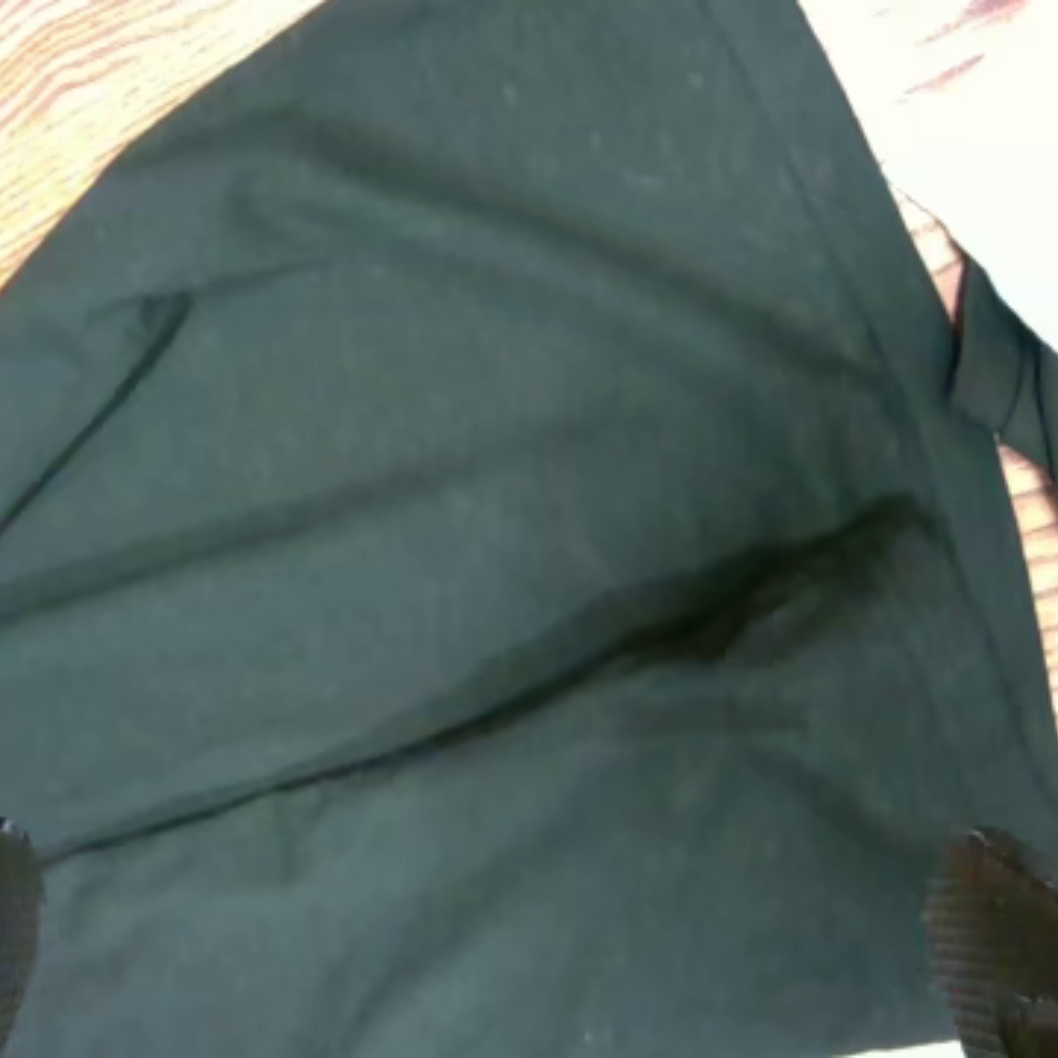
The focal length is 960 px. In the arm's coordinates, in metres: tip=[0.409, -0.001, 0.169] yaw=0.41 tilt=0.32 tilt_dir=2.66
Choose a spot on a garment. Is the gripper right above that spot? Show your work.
Garment: pixel (409, 568)
Where the gripper would land: (618, 540)
Error right in the picture ≈ -0.060 m
Error up in the picture ≈ -0.011 m
Picture right, in the arm's axes = (cos(yaw), sin(yaw)) = (cos(0.41), sin(0.41)) = (0.917, 0.399)
Picture up, in the arm's axes = (-sin(yaw), cos(yaw)) = (-0.399, 0.917)
Move = error right * picture right + error up * picture up = -0.060 * (0.917, 0.399) + (-0.011) * (-0.399, 0.917) = (-0.051, -0.034) m
Target = tip + move = (0.409, -0.001) + (-0.051, -0.034) = (0.358, -0.035) m
Distance to move = sqrt((-0.051)^2 + (-0.034)^2) = 0.061 m
Lined up (within 0.02 m)? 0.061 >= 0.02, so no
